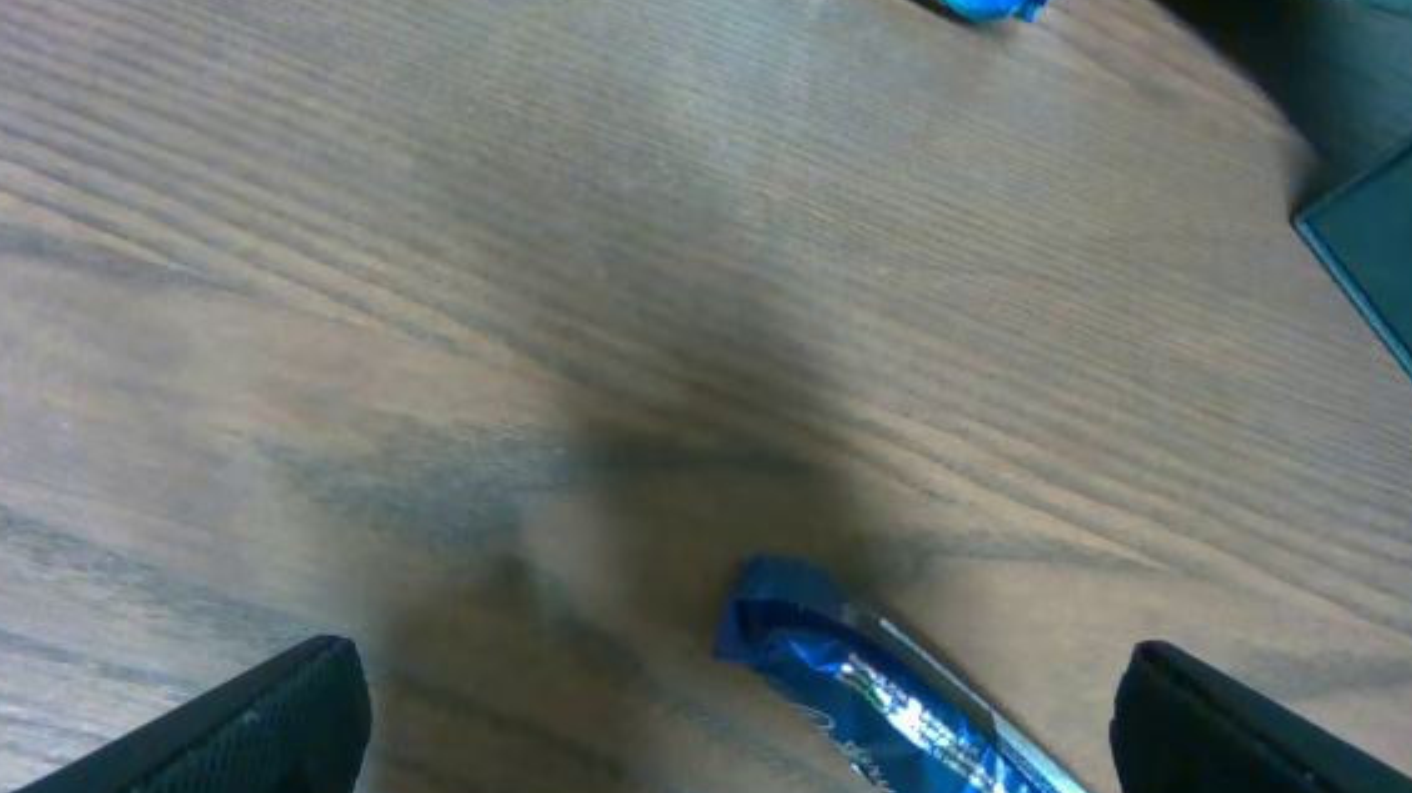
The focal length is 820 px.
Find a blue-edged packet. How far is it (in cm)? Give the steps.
Pixel: (925, 741)
Opposite edges: (870, 781), (957, 681)
Size in pixels = √((957 - 870)² + (781 - 681)²) = 133 px
True size ≈ 3.2 cm
Depth = focal length × true size / size in pixels = 820 × 3.2 / 133 = 19.7 cm
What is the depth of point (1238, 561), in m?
0.237
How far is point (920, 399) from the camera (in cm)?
23.1
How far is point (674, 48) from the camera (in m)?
0.256
